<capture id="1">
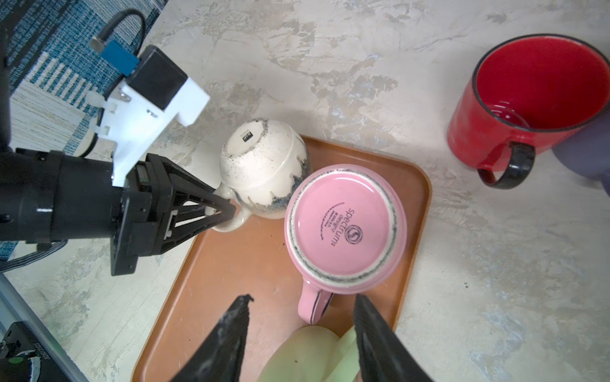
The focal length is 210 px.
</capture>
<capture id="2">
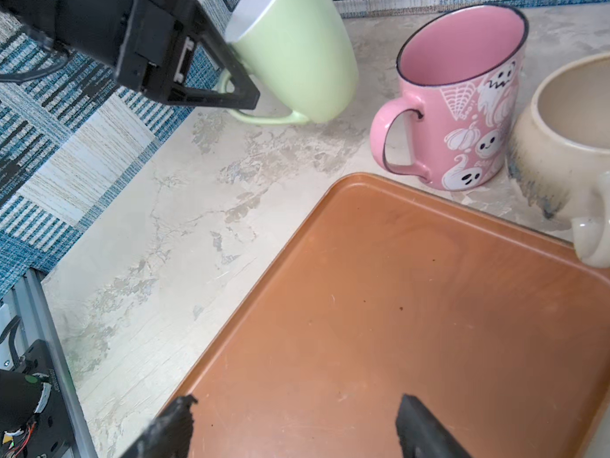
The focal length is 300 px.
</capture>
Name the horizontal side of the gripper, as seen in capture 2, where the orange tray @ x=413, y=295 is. right
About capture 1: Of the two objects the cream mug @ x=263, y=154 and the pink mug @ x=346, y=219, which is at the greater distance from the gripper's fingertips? the cream mug
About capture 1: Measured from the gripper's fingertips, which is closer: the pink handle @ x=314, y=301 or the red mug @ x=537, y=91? the pink handle
